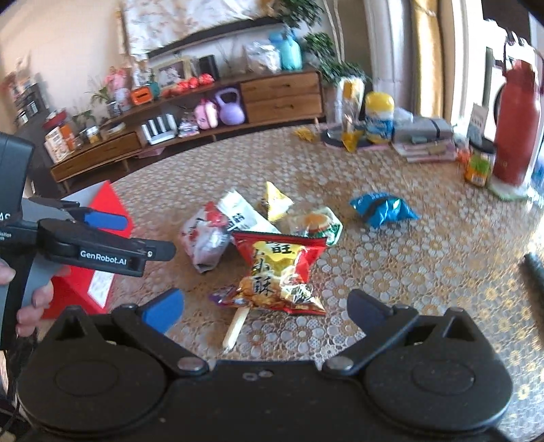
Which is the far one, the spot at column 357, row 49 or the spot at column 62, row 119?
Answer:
The spot at column 62, row 119.
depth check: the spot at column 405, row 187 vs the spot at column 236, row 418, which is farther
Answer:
The spot at column 405, row 187.
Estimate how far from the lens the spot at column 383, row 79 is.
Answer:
Around 1.31 meters.
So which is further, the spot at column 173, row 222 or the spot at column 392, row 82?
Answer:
The spot at column 392, row 82.
